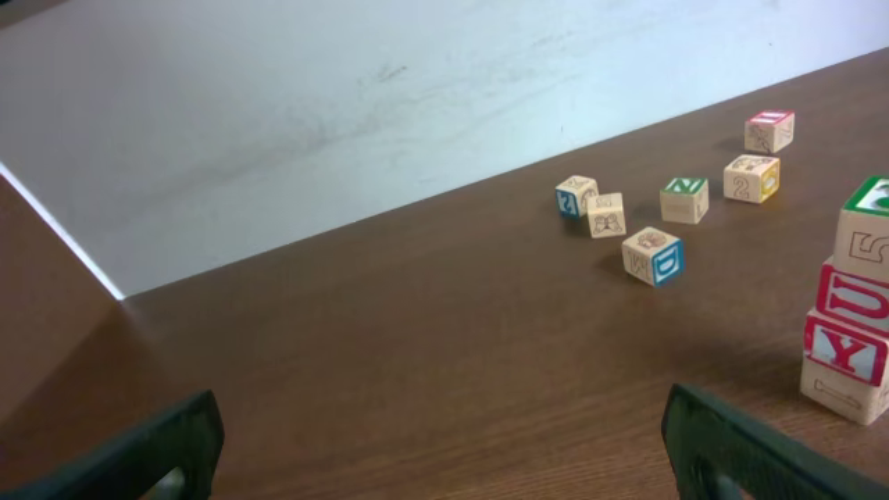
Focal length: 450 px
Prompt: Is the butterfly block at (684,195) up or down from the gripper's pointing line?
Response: down

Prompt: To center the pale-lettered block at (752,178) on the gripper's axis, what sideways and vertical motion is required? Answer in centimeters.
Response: right: 25.7, down: 3.8

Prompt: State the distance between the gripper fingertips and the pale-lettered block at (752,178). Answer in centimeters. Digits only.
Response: 39.3

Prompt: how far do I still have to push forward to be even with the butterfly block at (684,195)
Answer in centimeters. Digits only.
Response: 29.3

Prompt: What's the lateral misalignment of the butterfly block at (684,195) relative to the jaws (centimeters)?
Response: right: 20.2

